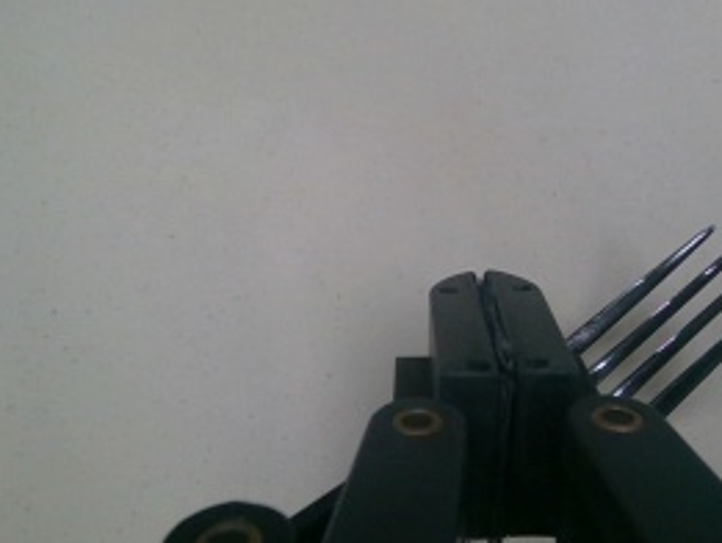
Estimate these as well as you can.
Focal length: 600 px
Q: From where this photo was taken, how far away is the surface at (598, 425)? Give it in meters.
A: Roughly 0.067 m.
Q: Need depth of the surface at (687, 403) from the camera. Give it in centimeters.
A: It's roughly 11.2 cm from the lens.
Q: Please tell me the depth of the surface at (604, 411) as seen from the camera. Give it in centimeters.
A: Depth: 6.9 cm.
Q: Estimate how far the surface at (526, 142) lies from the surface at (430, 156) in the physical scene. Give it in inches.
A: Best guess: 0.9 in.
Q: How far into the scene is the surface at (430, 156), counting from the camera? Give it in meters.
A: That's 0.141 m.
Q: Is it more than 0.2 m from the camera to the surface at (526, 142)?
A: No.
